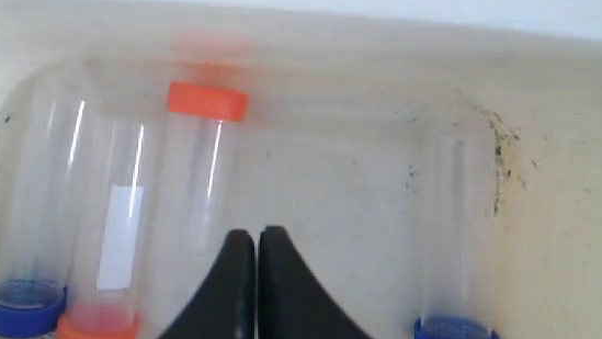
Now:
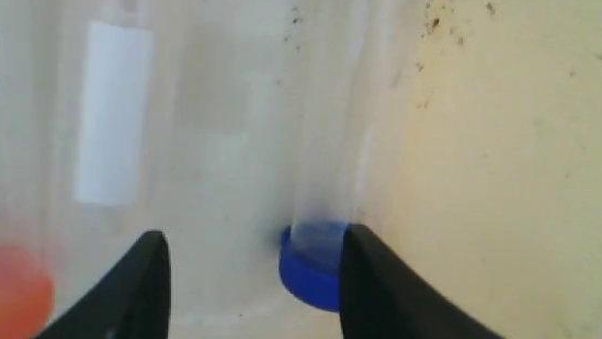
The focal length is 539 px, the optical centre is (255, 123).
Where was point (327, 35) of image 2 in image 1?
[433, 182]
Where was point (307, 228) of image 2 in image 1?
[434, 319]
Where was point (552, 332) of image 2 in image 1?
out of view
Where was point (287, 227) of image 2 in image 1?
[418, 318]
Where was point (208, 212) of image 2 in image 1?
[360, 301]
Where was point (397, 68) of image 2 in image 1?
[487, 204]
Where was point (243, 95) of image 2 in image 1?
[380, 221]
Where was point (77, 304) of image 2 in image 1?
on the gripper
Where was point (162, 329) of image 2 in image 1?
on the gripper
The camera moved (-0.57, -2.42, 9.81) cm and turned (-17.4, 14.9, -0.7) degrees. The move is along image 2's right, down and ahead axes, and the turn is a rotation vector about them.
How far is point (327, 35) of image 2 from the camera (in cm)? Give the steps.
Match in image 1: (433, 182)
Lens distortion: small
With the camera's turn undone = (433, 182) rotated by (17.4, -14.9, 0.7) degrees = (287, 18)
Disparity in x = 287 - 327 = -40 px
Pixels from centre = 287 - 255 = 32 px
Depth = (focal length * move right - pixels from centre * move ahead) / disparity = (539 * (-0.57) - 32 * 9.81) / (-40) = (-307.23 - 313.92) / (-40) = -621.15 / (-40) = 15.5 cm
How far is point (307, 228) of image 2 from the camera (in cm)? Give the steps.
Match in image 1: (434, 319)
Lens distortion: small
With the camera's turn undone = (434, 319) rotated by (17.4, -14.9, 0.7) degrees = (280, 143)
Disparity in y = 143 - 228 = -85 px
Pixels from centre = 143 - 123 = 20 px
Depth = (focal length * move down - pixels from centre * move ahead) / disparity = (539 * (-2.42) - 20 * 9.81) / (-85) = (-1304.38 - 196.2) / (-85) = -1500.58 / (-85) = 17.7 cm
